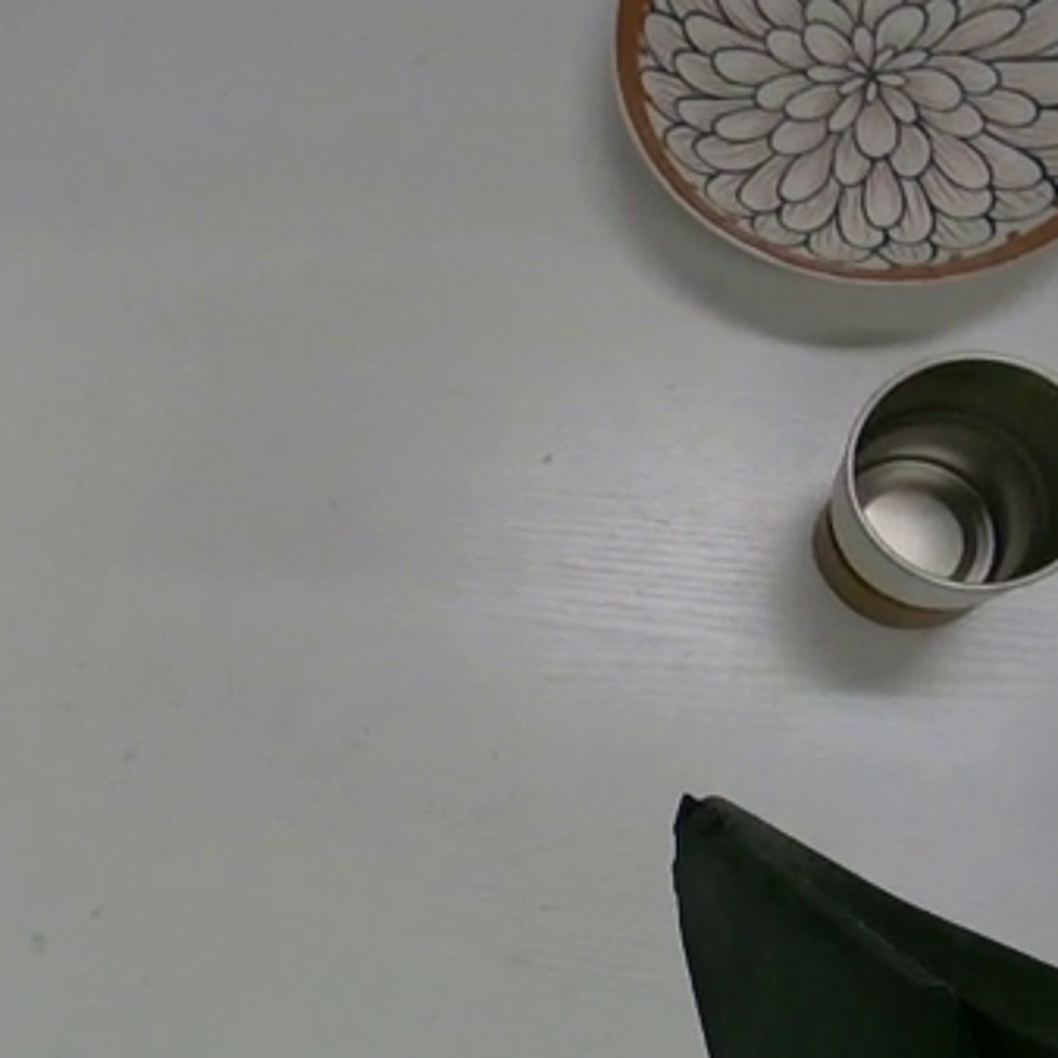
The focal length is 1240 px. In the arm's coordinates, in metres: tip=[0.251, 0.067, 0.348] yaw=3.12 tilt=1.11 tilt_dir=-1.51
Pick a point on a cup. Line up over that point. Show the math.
Cup: at (975, 471)
Where the gripper would land: (497, 917)
Offset right in the picture ~ 0.178 m
Offset up in the picture ~ 0.154 m
Picture right, in the arm's axes = (cos(yaw), sin(yaw)) = (cos(3.12), sin(3.12)) = (-1.000, 0.022)
Picture up, in the arm's axes = (-sin(yaw), cos(yaw)) = (-0.022, -1.000)
Move = offset right * picture right + offset up * picture up = 0.178 * (-1.000, 0.022) + 0.154 * (-0.022, -1.000) = (-0.181, -0.150) m
Goal = tip + move = (0.251, 0.067) + (-0.181, -0.150) = (0.070, -0.083) m
Length of the move = sqrt((-0.181)**2 + (-0.150)**2) = 0.235 m
Already lined up (within 0.02 m)? 0.235 >= 0.02, so no
